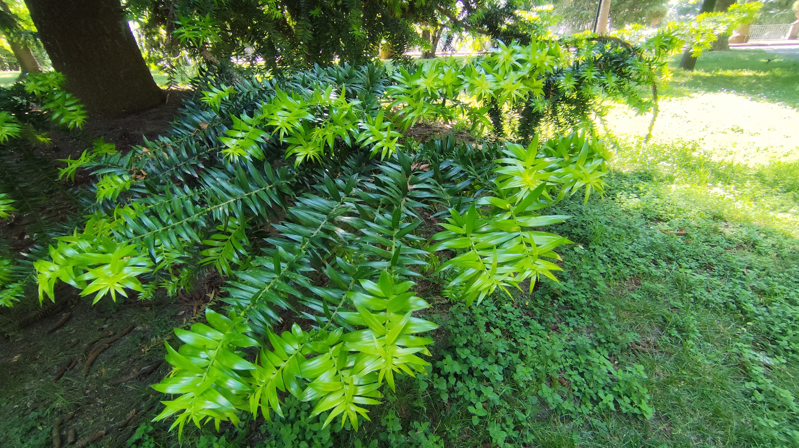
the exposed tree root near column 102, row 348 grasp width	27 millimetres.
